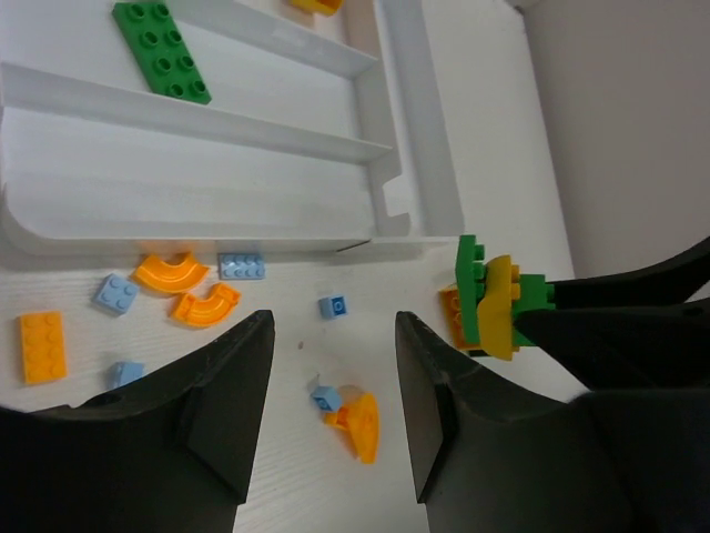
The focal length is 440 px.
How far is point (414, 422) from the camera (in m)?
0.113
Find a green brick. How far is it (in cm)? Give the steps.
Pixel: (146, 24)
Opposite edges: (138, 64), (183, 42)
Size in the image = sqrt((183 - 138)**2 + (64 - 42)**2) = 50 px
Physical size ~ 3.1 cm
Distance from the camera = focal length * physical size / size in the image = 440 * 3.1 / 50 = 27.3 cm
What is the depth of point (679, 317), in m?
0.205
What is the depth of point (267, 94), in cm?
32.1
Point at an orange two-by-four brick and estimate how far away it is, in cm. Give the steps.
Pixel: (40, 328)
Opposite edges: (39, 314), (46, 381)
Size in the image = sqrt((46 - 39)**2 + (381 - 314)**2) = 67 px
Physical size ~ 3.1 cm
Distance from the camera = focal length * physical size / size in the image = 440 * 3.1 / 67 = 20.4 cm
